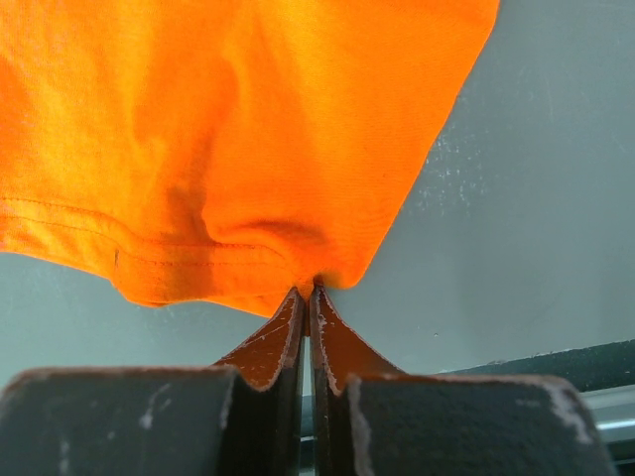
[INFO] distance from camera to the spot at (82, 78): 12.7 centimeters
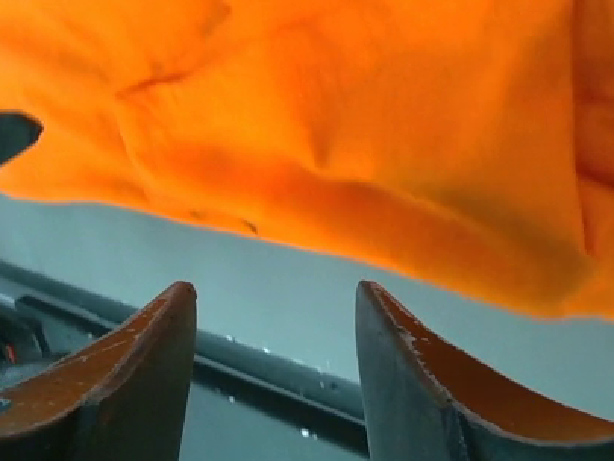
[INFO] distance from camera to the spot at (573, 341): 18.2 centimeters
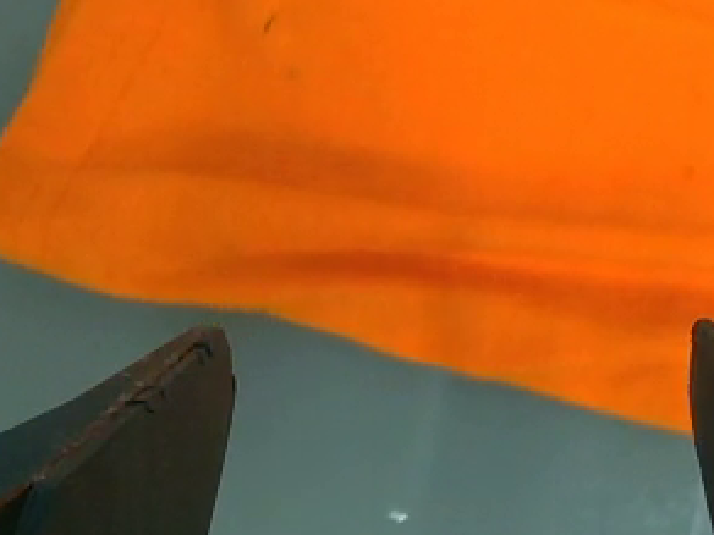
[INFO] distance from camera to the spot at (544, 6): 24.3 centimeters
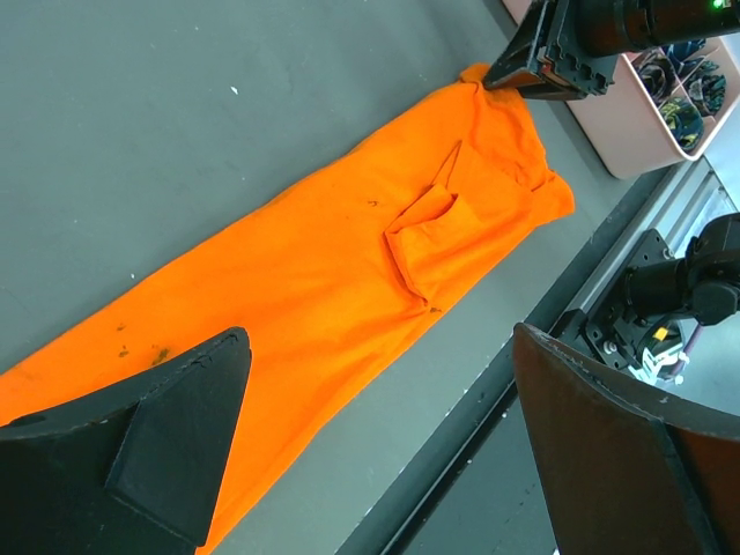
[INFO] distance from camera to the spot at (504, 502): 37.0 centimeters
